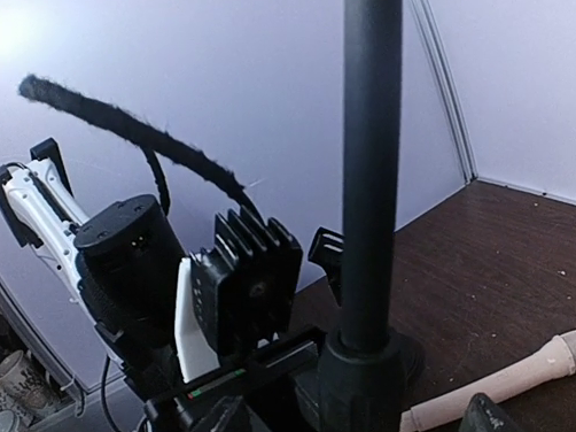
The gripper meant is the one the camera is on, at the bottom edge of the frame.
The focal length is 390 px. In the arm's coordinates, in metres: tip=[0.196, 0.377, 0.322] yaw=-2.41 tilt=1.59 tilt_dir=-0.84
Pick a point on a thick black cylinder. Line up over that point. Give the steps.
Thick black cylinder: pixel (373, 4)
Where the gripper would land: (353, 416)
Error right in the image: about 0.036 m
Error up in the image: about 0.011 m
Image right, in the arm's axes = (cos(yaw), sin(yaw)) = (cos(-2.41), sin(-2.41)) = (-0.744, -0.668)
Image up, in the arm's axes = (-sin(yaw), cos(yaw)) = (0.668, -0.744)
Move = error right * image right + error up * image up = 0.036 * (-0.744, -0.668) + 0.011 * (0.668, -0.744) = (-0.019, -0.032) m
New position = tip + move = (0.196, 0.377) + (-0.019, -0.032) = (0.177, 0.345) m
Distance to move = sqrt((-0.019)^2 + (-0.032)^2) = 0.037 m
Lined up before moving (within 0.02 m)? 0.037 >= 0.02, so no
